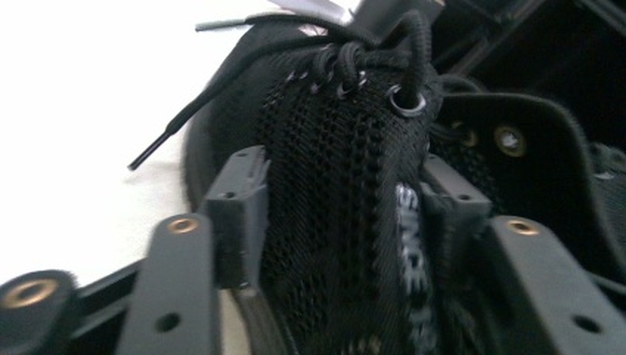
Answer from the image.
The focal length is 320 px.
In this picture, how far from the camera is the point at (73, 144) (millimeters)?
322 millimeters.
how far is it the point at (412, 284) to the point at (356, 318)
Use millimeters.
18 millimeters.
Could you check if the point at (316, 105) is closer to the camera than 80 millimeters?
Nope.
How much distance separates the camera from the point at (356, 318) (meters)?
0.089 meters.
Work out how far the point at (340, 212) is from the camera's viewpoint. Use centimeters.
9.7 centimeters.
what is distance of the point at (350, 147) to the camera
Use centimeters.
10.0 centimeters.
